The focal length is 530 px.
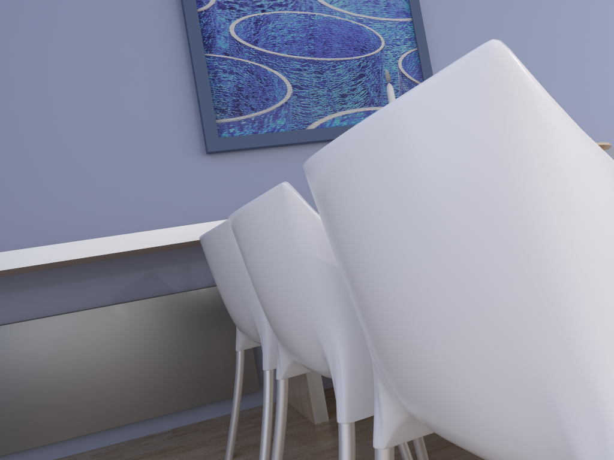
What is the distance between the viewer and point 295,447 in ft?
6.09

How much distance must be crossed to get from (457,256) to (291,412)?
1.99 m

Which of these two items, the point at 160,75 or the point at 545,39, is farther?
the point at 545,39

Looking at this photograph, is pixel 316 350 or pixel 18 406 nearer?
pixel 316 350

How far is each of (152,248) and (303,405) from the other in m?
0.88

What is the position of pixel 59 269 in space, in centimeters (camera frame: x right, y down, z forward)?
(-105, 17, 226)

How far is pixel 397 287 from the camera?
516mm

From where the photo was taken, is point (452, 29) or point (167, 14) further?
point (452, 29)

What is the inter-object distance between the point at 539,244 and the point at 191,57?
233 cm

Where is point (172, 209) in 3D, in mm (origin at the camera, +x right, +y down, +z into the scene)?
(-615, -94, 2428)

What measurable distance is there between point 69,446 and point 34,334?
499 mm

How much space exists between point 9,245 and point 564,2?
3338mm

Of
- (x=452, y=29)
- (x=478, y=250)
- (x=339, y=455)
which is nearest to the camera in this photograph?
(x=478, y=250)

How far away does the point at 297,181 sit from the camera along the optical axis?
2.62m

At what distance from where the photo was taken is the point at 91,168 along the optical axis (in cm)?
234

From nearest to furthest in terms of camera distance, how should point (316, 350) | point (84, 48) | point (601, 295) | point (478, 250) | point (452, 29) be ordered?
point (601, 295), point (478, 250), point (316, 350), point (84, 48), point (452, 29)

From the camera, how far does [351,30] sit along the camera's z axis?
2.71 metres

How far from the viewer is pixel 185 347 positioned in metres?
2.31

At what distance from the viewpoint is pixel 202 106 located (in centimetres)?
244

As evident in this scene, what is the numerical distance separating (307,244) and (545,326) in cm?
56

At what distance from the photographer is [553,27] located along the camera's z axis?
10.5ft

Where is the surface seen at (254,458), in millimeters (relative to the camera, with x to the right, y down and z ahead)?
(-179, 782, 1817)

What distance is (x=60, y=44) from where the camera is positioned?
2348mm
